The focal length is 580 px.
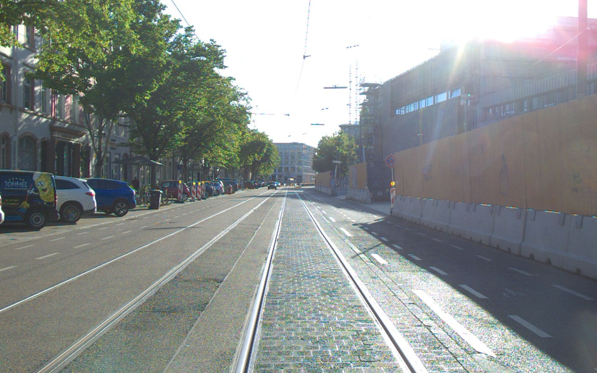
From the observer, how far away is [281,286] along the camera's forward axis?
8.53 metres

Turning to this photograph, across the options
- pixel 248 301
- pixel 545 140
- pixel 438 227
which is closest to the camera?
pixel 248 301

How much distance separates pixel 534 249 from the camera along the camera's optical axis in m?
12.0

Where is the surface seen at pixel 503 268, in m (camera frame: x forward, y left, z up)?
(10.76, -3.85, -1.46)

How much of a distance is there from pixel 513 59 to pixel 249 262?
69216mm

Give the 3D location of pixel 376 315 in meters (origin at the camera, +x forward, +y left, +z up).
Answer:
(6.69, -0.91, -1.43)

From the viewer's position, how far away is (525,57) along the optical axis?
7403cm

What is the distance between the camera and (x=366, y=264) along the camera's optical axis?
35.4 ft

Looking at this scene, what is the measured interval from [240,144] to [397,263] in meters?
66.1

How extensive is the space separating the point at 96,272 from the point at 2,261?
9.16ft

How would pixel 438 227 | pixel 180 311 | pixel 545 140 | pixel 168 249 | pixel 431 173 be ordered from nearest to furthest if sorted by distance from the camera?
pixel 180 311 → pixel 545 140 → pixel 168 249 → pixel 438 227 → pixel 431 173

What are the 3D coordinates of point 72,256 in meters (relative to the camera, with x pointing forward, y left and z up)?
(11.84, 4.60, -1.36)

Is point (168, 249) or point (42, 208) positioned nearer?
point (168, 249)

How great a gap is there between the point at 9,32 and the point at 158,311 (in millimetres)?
13405

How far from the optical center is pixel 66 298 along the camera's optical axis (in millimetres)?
7474

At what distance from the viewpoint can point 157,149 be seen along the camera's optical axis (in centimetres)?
4055

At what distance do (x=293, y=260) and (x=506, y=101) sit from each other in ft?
200

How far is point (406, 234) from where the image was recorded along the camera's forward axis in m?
17.8

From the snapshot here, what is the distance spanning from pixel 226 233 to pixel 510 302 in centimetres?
1054

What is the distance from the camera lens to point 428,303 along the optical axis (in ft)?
24.3

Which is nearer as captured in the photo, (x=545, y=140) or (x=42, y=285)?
(x=42, y=285)

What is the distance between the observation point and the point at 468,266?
35.5ft

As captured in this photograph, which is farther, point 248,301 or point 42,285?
point 42,285
